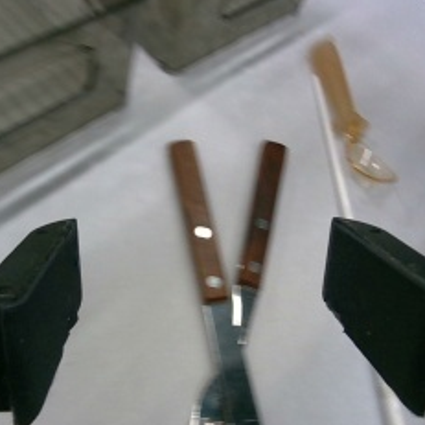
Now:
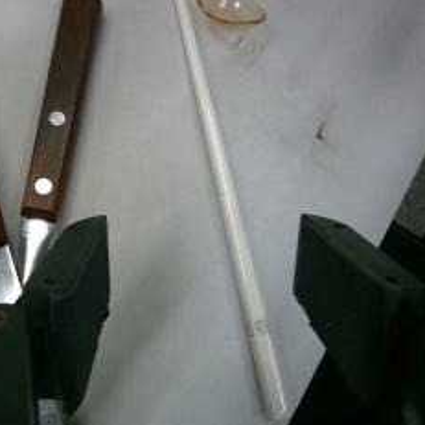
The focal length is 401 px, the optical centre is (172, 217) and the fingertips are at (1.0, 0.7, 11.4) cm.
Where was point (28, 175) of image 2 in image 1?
[243, 258]
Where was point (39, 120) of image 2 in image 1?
[250, 222]
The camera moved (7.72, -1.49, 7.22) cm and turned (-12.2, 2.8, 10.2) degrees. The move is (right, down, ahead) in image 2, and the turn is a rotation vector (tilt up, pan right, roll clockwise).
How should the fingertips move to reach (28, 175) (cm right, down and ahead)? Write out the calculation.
Match in image 1: (243, 258)
Lens distortion: small
With the camera's turn undone = (243, 258) rotated by (12.2, -2.8, -10.2) degrees = (222, 161)
Disparity in x = 222 - 28 = 194 px
Pixels from centre = 222 - 172 = 50 px
Depth = (focal length * move right - pixels from centre * move ahead) / disparity = (401 * 7.72 - 50 * 7.22) / 194 = (3095.72 - 361) / 194 = 2734.72 / 194 = 14.1 cm
Right of the camera = (x - centre x) * depth / focal length = (28 - 172) * 14.1 / 401 = -5.1 cm
Down from the camera = (y - centre y) * depth / focal length = (175 - 217) * 14.1 / 401 = -1.5 cm
Offset = (right, down, depth) - fingertips = (-5.1, -1.5, 14.1) - (1.0, 0.7, 11.4) = (-6.1, -2.2, 2.7) cm
If I closed now, would that point be between the fingertips? no
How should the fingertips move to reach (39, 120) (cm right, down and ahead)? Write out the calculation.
Match in image 1: (250, 222)
Lens distortion: small
With the camera's turn undone = (250, 222) rotated by (12.2, -2.8, -10.2) degrees = (223, 124)
Disparity in x = 223 - 39 = 184 px
Pixels from centre = 223 - 172 = 51 px
Depth = (focal length * move right - pixels from centre * move ahead) / disparity = (401 * 7.72 - 51 * 7.22) / 184 = (3095.72 - 368.22) / 184 = 2727.5 / 184 = 14.8 cm
Right of the camera = (x - centre x) * depth / focal length = (39 - 172) * 14.8 / 401 = -4.9 cm
Down from the camera = (y - centre y) * depth / focal length = (120 - 217) * 14.8 / 401 = -3.6 cm
Offset = (right, down, depth) - fingertips = (-4.9, -3.6, 14.8) - (1.0, 0.7, 11.4) = (-5.9, -4.3, 3.4) cm
If I closed now, would that point be between the fingertips? no
